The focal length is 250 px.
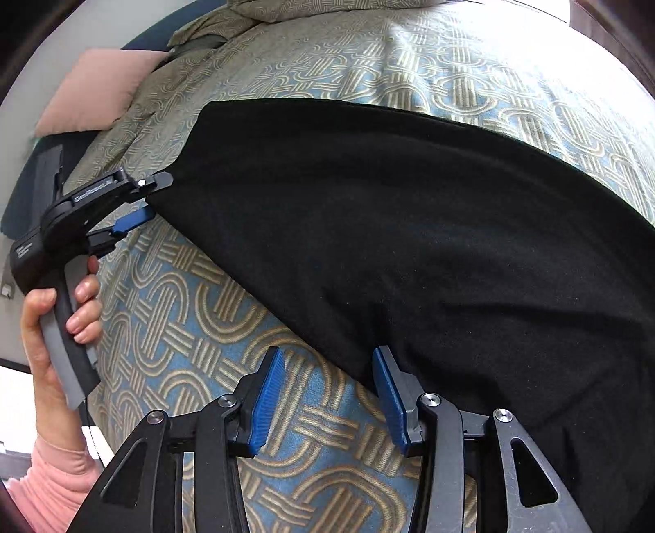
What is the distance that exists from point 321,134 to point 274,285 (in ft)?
0.44

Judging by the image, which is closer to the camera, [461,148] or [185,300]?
[461,148]

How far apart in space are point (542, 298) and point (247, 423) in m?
0.16

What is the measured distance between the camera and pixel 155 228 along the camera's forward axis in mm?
242

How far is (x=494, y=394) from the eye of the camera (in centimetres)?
10.4

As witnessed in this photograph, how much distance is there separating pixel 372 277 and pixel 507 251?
3.34 inches

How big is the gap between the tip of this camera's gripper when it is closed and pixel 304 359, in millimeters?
25

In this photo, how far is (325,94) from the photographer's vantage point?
0.23m

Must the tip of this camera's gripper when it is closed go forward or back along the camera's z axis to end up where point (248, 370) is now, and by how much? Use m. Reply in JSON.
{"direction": "forward", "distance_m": 0.029}

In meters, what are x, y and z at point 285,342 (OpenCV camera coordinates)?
(-0.027, 0.033, 0.156)

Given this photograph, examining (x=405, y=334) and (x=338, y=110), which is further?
(x=338, y=110)

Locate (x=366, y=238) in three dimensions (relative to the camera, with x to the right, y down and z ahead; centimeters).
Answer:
(2.2, -3.0, 15.0)

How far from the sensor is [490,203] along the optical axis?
13.6 cm

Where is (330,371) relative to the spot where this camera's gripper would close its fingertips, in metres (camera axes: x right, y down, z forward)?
(0.000, 0.011, 0.013)

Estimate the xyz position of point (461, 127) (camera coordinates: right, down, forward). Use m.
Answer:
(0.103, -0.126, 0.150)

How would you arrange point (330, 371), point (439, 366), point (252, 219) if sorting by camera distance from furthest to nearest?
point (252, 219), point (330, 371), point (439, 366)

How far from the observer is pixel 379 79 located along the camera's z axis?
21.1 cm

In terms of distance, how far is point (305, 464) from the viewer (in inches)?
5.06

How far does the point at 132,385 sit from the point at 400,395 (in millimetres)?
262

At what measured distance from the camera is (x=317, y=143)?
183mm

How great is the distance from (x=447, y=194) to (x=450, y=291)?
0.07 meters

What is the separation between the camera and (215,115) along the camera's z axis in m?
0.24

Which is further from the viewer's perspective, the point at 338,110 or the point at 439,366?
the point at 338,110

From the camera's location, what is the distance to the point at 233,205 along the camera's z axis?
0.616 ft

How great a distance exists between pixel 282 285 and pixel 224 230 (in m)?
0.07

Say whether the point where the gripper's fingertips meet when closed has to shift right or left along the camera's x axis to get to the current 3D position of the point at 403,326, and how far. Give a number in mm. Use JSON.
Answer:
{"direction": "right", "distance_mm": 37}

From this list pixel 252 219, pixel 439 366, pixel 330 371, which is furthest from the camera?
pixel 252 219
